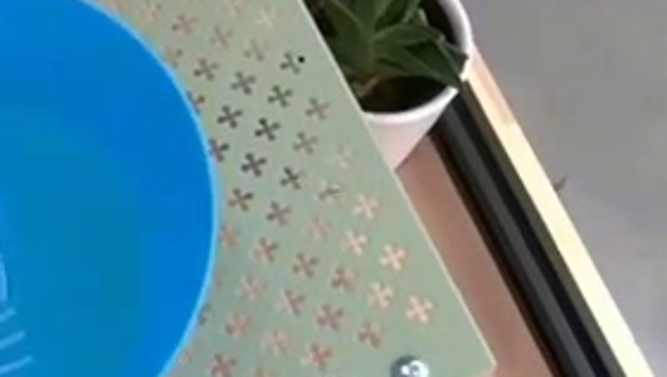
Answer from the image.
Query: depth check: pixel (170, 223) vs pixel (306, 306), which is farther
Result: Pixel (306, 306)
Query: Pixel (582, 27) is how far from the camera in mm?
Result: About 1490 millimeters
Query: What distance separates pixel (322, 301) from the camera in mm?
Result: About 211 millimeters
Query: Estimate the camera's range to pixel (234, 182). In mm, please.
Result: About 217 millimeters
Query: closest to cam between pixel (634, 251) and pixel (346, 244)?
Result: Pixel (346, 244)
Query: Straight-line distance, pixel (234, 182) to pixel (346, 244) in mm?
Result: About 35 millimeters
